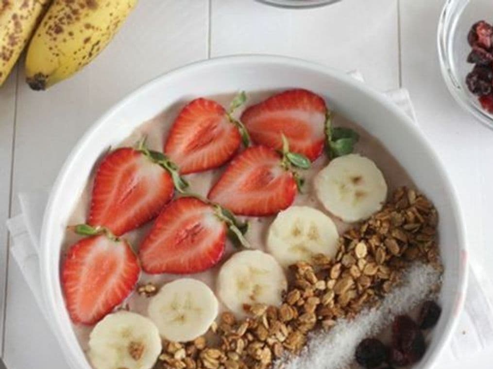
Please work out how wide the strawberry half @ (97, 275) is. Around 3.2 cm across.
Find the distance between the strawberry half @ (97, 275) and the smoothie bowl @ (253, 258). Straight line: 6.6 cm.
